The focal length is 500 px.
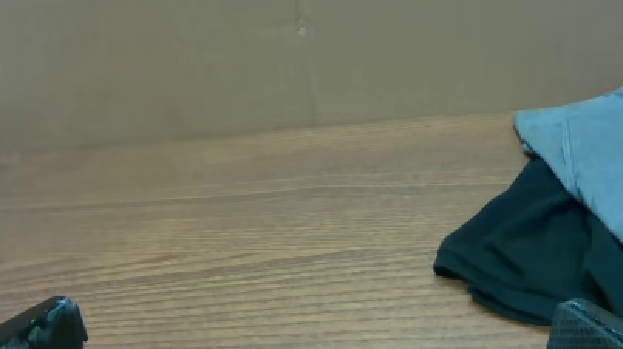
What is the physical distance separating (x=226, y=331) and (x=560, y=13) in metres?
0.47

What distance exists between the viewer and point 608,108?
0.48m

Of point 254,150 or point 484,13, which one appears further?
point 254,150

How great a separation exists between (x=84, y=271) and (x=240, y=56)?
11.87 inches

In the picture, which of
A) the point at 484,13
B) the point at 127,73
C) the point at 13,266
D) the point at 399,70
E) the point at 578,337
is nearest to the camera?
the point at 578,337

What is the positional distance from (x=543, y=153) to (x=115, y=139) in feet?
1.79

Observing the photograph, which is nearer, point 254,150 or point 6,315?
point 6,315

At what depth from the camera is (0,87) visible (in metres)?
0.68

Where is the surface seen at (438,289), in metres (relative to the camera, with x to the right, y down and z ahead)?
(0.090, 0.081, 0.362)

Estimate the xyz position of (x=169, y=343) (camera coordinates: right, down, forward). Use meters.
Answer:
(-0.099, 0.117, 0.358)

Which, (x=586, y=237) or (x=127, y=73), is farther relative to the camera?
(x=127, y=73)

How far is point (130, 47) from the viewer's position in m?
0.62

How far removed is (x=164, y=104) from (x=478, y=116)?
0.40m

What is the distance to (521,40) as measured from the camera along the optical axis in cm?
55.2

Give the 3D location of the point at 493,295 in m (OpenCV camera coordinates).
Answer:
(0.120, 0.080, 0.335)

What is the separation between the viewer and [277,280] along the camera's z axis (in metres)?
0.40

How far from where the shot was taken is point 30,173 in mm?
657

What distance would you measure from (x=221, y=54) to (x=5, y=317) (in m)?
0.36

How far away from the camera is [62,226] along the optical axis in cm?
52.5

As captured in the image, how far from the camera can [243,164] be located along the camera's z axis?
1.924 ft

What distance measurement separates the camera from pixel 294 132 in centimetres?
64.4

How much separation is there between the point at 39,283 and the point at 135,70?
0.30 meters

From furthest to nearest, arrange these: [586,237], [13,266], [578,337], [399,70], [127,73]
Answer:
[127,73] > [399,70] > [13,266] > [586,237] > [578,337]
